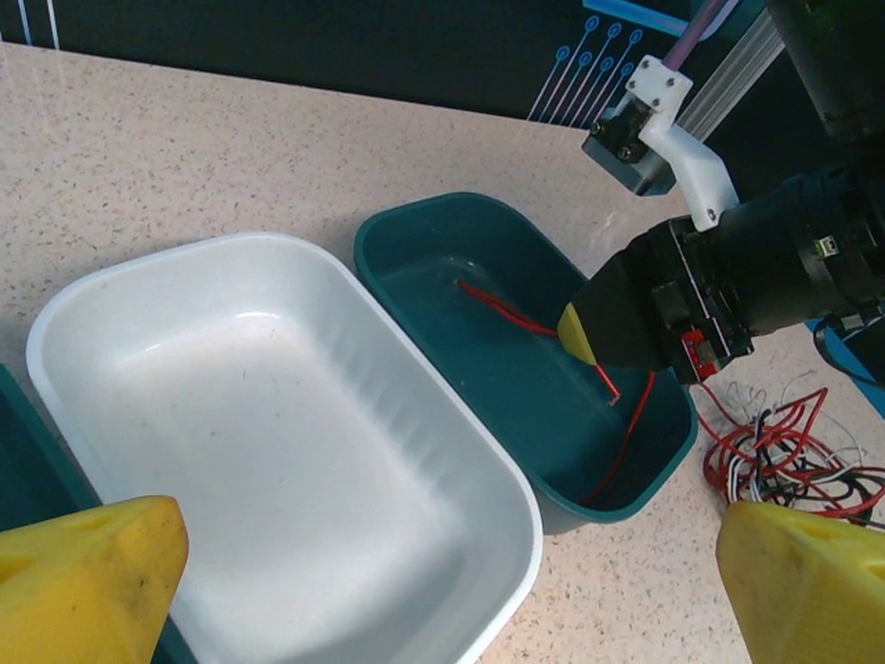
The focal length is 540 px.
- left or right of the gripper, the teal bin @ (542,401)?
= right
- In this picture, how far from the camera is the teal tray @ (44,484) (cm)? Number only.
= 22.2
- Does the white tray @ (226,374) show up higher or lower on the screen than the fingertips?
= higher
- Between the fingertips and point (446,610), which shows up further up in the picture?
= the fingertips
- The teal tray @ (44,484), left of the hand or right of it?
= left
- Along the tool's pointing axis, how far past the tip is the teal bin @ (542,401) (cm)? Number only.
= 26.6
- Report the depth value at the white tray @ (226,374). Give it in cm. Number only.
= 32.0
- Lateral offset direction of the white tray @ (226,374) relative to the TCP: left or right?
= left
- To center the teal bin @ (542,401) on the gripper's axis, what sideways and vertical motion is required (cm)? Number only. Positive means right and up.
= 6.8, -15.5
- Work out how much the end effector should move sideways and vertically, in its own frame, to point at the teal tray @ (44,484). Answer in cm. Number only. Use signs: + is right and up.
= -16.9, -8.5
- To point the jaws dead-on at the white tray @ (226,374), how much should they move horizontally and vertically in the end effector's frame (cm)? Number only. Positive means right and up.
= -13.4, -9.5
